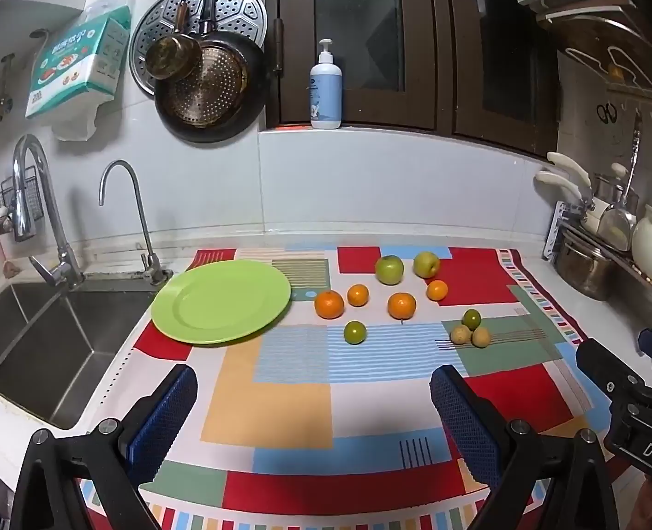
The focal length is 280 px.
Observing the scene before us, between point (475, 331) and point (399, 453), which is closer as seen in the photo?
point (399, 453)

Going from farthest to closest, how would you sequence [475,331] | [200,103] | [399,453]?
[200,103] > [475,331] > [399,453]

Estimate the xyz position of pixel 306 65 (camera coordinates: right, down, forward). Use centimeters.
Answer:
(-3.4, -41.3, 47.9)

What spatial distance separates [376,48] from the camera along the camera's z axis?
473 mm

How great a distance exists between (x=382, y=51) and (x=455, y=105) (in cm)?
20.0

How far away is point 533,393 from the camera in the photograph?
0.255 m

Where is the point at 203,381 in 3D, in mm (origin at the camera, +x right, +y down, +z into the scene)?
(-139, 131, 282)

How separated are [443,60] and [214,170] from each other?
55.2 cm

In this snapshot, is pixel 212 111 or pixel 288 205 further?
pixel 288 205

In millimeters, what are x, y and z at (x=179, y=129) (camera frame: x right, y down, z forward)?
(-270, -261, 437)

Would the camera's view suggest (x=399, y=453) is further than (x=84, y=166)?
No

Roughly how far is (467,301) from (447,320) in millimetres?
75

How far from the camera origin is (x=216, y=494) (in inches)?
6.61

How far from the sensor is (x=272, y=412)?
0.833 ft

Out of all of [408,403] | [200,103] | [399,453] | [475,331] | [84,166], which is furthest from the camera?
[84,166]

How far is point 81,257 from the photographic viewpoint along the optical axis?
21.72 inches

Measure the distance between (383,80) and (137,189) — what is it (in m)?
0.535

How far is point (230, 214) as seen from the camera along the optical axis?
55.6 centimetres

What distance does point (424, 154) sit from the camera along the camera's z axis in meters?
0.513

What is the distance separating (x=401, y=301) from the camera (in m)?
0.378

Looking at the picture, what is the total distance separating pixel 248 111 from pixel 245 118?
0.017 m

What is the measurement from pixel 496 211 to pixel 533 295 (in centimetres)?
22.0

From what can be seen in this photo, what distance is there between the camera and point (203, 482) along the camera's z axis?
0.577 ft
